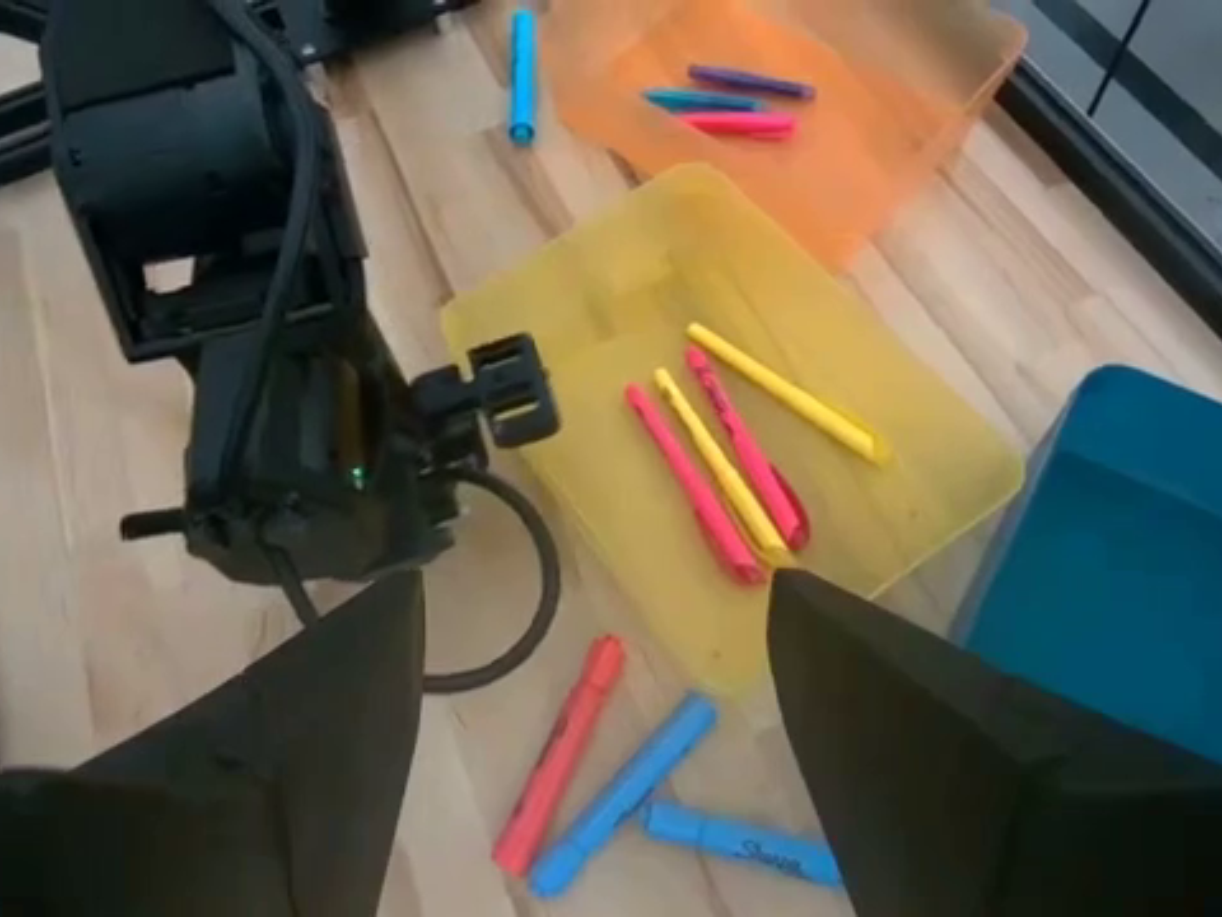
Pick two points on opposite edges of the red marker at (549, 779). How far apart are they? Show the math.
True span ≈ 12.0 cm
Endpoints: (506, 869), (617, 639)
Apparent span = sqrt((617 - 506)^2 + (869 - 639)^2) = 255 px
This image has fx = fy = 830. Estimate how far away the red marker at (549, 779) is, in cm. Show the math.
Distance from the camera = focal length * true span / apparent span = 830 * 12.0 / 255 = 39.1 cm
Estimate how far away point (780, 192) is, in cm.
54.3
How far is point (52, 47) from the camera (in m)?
0.240
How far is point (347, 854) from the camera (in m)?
0.074
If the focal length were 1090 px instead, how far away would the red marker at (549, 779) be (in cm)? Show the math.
Distance from the camera = focal length * true span / apparent span = 1090 * 12.0 / 255 = 51.3 cm
